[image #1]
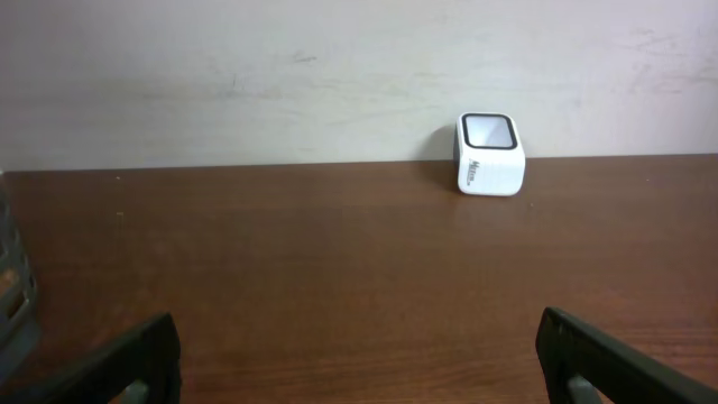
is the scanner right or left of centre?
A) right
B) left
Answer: A
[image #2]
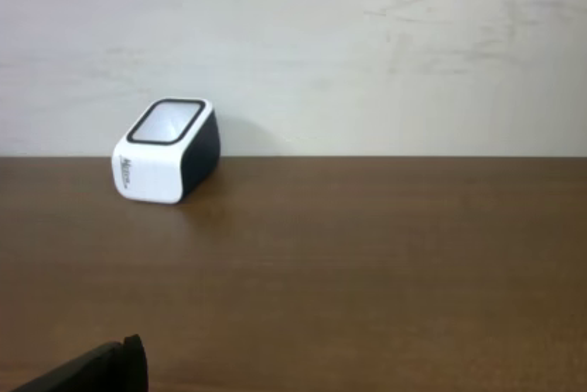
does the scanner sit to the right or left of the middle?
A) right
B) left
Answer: B
